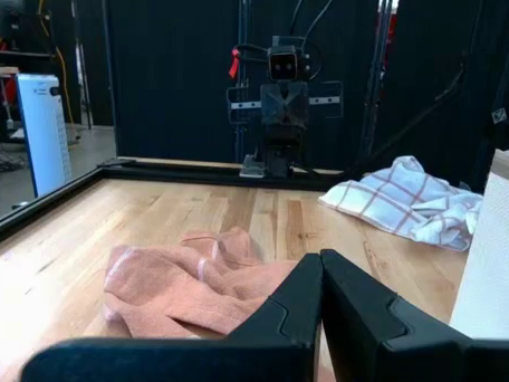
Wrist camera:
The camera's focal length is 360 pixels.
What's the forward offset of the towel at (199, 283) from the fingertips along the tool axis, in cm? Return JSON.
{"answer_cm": 25.9}
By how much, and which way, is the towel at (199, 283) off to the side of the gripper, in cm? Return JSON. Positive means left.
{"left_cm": 11.8}
